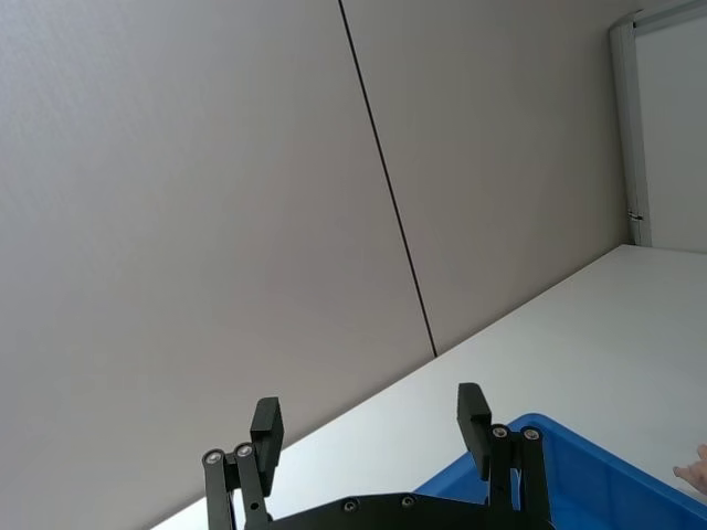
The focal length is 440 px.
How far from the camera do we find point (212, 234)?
448 mm

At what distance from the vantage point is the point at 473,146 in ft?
1.935

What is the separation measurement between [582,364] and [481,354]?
12.5cm

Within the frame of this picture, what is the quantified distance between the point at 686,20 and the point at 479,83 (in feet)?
0.929

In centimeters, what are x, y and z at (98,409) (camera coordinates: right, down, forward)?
(-24.8, 14.6, 41.7)

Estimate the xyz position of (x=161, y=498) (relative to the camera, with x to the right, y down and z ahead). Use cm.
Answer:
(-20.5, 25.4, 45.6)

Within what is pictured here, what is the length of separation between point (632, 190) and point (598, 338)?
31.3 cm

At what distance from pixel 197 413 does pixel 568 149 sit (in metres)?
0.639

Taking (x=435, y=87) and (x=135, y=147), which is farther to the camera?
(x=435, y=87)

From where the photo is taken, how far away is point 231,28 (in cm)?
43.1

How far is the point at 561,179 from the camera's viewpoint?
0.677 m

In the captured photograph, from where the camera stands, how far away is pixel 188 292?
0.444 m

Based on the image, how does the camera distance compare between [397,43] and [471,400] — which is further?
[397,43]

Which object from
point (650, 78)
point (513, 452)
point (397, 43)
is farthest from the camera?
point (650, 78)

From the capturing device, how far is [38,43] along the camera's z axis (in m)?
0.362

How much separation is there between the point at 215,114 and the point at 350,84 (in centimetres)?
15.8

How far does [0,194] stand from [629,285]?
0.757 meters

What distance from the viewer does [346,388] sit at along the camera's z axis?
550mm

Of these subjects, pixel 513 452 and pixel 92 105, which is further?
pixel 92 105

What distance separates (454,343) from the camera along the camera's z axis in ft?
2.052

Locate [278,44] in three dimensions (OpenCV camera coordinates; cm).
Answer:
(-8.0, -22.5, 45.5)

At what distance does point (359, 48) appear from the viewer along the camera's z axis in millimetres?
496

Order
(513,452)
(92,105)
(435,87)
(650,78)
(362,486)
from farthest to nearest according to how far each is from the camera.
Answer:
(650,78) > (435,87) > (362,486) > (92,105) > (513,452)
